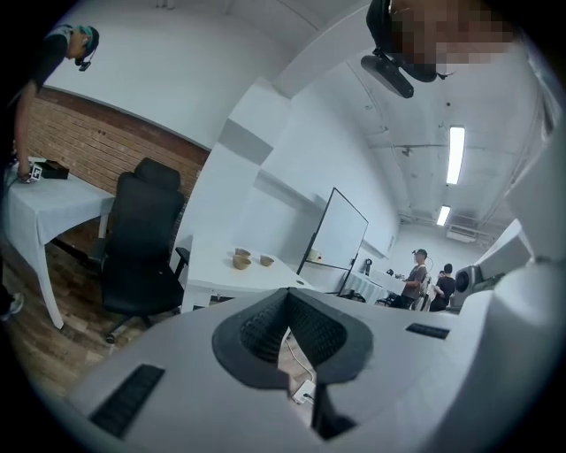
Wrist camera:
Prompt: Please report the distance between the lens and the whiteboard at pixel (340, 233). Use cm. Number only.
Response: 164

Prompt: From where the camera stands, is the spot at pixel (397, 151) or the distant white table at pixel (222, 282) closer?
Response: distant white table at pixel (222, 282)

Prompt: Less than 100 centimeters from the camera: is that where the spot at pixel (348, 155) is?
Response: no

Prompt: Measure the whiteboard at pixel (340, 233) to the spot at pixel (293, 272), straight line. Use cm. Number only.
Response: 92

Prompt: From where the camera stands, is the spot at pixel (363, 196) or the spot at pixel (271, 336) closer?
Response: spot at pixel (271, 336)

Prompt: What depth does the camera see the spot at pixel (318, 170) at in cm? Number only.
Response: 146

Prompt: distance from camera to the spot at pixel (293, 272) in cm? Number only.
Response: 105

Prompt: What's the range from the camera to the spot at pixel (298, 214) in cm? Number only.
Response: 161

